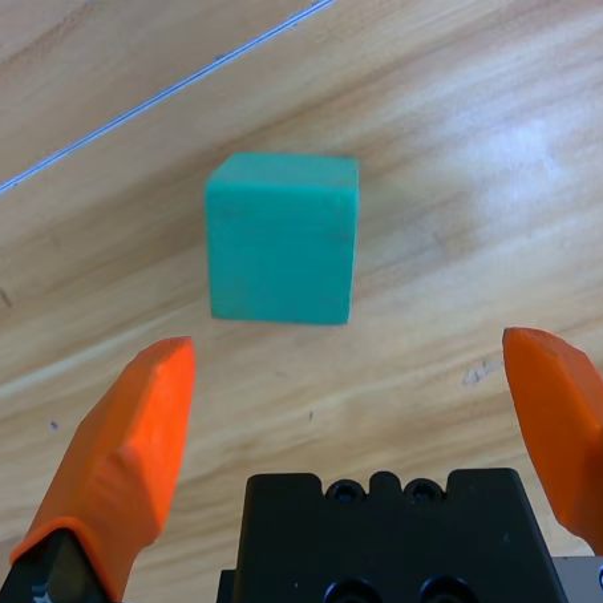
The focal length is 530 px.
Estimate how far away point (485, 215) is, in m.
0.174
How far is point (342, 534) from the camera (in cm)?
6.9
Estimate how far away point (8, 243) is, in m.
0.189
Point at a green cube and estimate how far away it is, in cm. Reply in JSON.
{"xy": [282, 238], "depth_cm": 13.9}
